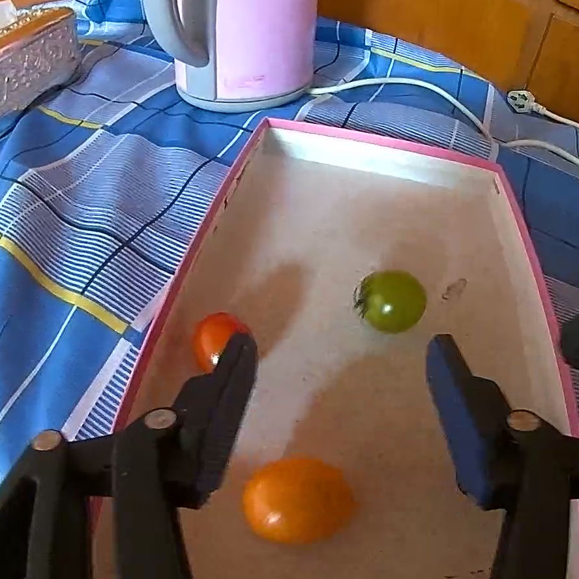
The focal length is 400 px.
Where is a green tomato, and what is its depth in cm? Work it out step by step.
Pixel: (388, 298)
Edges: (354, 302), (426, 302)
Apparent size = 426 - 354 = 72 px
Physical size ~ 3.4 cm
Distance from the camera = focal length * physical size / apparent size = 400 * 3.4 / 72 = 18.9 cm
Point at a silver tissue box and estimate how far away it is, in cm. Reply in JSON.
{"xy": [25, 44], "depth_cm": 28.3}
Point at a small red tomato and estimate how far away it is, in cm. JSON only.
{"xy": [218, 327], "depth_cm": 15.7}
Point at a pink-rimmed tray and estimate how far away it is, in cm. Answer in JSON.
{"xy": [311, 209], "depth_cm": 25.8}
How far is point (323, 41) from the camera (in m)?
0.473
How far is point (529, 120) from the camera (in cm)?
43.8
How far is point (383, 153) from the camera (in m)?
0.291
